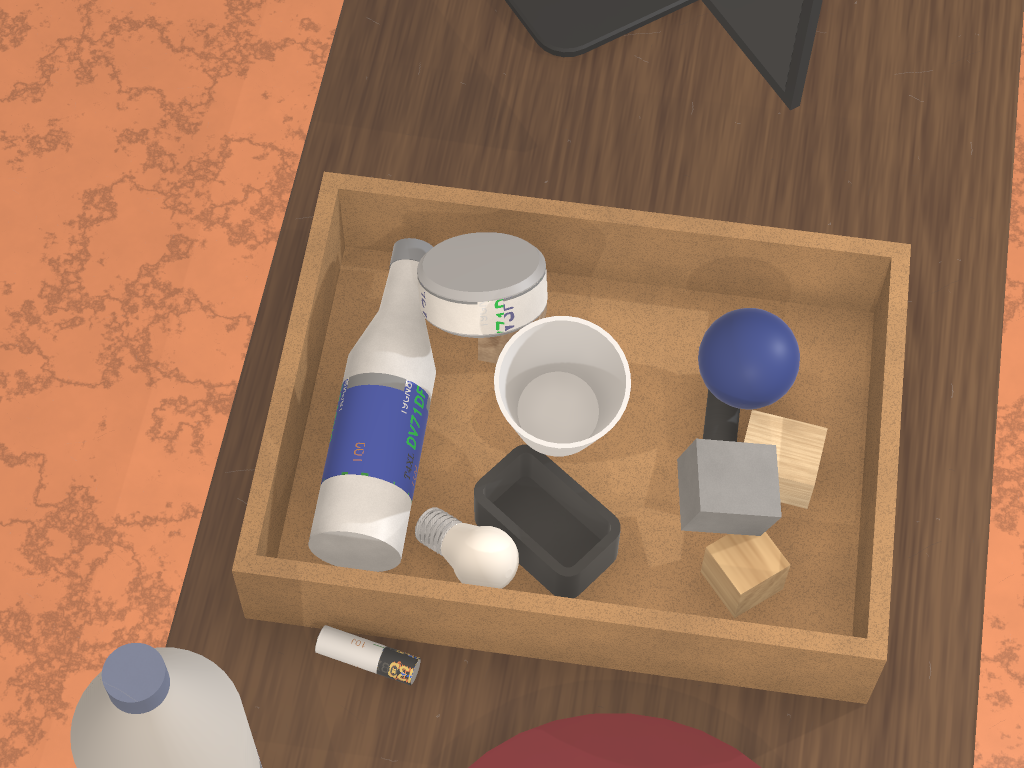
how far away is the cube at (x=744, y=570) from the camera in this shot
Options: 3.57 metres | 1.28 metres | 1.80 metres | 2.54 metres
1.28 metres
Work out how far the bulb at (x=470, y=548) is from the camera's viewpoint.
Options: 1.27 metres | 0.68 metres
1.27 metres
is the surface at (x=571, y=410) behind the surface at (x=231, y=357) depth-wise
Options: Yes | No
No
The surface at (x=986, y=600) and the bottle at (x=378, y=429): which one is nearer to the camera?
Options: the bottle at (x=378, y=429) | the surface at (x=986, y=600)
the bottle at (x=378, y=429)
